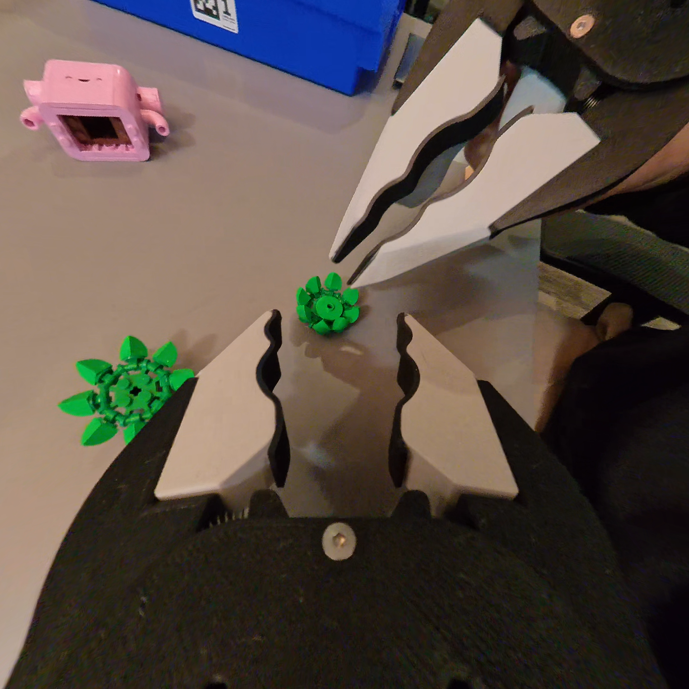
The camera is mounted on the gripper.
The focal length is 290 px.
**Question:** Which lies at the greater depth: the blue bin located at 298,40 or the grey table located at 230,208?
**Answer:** The blue bin

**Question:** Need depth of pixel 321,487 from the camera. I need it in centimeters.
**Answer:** 14.6 centimeters

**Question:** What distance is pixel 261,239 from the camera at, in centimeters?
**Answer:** 19.8 centimeters

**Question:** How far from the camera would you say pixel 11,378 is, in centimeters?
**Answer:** 13.9 centimeters

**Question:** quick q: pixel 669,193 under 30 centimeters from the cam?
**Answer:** Yes

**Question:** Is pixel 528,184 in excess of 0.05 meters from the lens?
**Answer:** Yes

